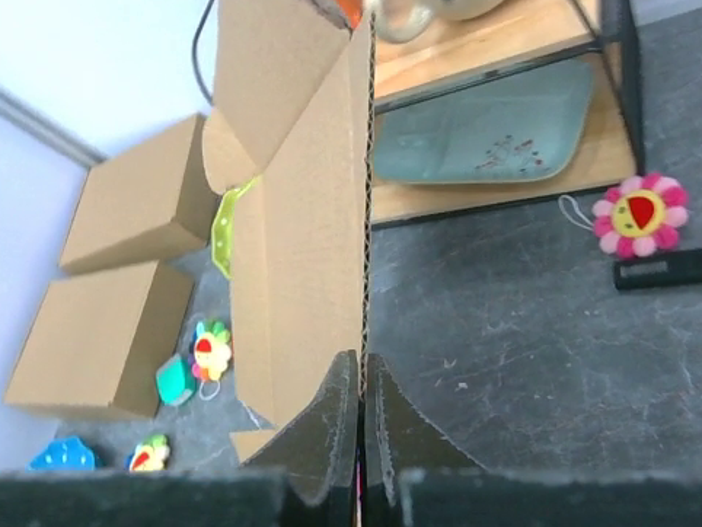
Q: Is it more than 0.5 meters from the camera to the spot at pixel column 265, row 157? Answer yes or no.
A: No.
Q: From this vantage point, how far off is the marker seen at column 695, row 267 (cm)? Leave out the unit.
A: 39.6
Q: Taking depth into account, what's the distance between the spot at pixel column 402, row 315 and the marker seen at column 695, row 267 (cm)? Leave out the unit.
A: 24.9
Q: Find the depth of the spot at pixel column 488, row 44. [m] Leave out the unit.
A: 0.394
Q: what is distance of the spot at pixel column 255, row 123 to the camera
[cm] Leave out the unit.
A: 25.4
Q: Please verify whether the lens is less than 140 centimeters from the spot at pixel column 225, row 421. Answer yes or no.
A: Yes.
